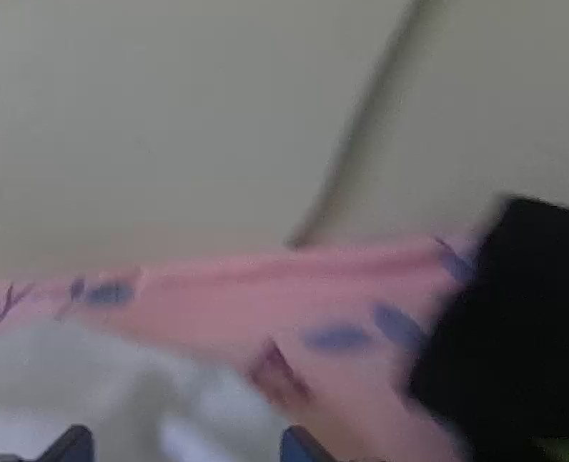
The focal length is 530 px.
What's the depth of the spot at pixel 435,390 in this frame? Report lengths in cm. 22.3
checking depth order, the spot at pixel 216,345 or the spot at pixel 199,267 nearer the camera? spot at pixel 216,345
What depth does the camera see the spot at pixel 487,43 at? Report lengths in cm. 34.5
The spot at pixel 24,96 or the spot at pixel 545,375: which one is farther away from the camera? spot at pixel 24,96
Measure the spot at pixel 545,375 to the spot at pixel 487,43, straight line. Report lengths in cm. 23.9
Compute the depth of the spot at pixel 568,37 in camera coordinates. Report lengths in cm. 33.9
Calculate the distance from the spot at pixel 199,267 to the spot at pixel 435,390. Report lengths in cm. 23.0
